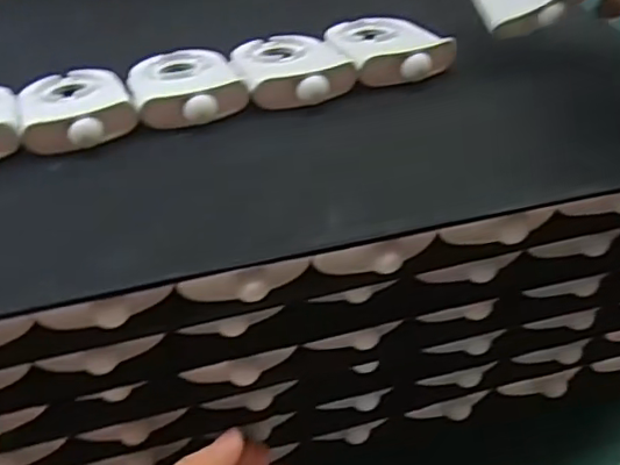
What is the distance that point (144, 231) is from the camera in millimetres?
295

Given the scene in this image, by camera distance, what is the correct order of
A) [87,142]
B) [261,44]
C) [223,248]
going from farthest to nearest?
[261,44] → [87,142] → [223,248]

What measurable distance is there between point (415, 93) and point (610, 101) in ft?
0.324

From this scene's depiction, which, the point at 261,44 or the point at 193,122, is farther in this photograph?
the point at 261,44

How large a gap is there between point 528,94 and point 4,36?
1.205ft

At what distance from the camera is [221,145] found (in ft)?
1.117

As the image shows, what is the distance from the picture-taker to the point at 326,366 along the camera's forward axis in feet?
1.095

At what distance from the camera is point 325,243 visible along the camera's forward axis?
28.5 cm

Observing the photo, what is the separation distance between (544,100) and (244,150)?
159 mm

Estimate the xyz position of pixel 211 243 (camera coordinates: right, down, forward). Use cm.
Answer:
(-4.2, 0.5, 28.9)

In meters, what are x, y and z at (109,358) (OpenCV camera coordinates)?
(-0.087, 0.055, 0.291)

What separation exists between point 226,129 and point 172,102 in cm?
3.1

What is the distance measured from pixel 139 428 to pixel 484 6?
0.987ft

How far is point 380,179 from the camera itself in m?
0.308

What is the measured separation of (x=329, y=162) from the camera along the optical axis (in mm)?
321

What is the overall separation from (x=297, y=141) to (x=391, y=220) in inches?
2.94

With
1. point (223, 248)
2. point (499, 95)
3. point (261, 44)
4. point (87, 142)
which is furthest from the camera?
point (261, 44)

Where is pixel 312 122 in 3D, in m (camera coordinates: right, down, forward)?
(0.001, -0.057, 0.351)

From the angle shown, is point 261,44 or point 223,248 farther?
point 261,44

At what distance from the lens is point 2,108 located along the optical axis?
0.359m

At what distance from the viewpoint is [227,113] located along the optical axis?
1.161ft

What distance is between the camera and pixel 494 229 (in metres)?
0.308

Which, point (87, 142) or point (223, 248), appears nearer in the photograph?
point (223, 248)
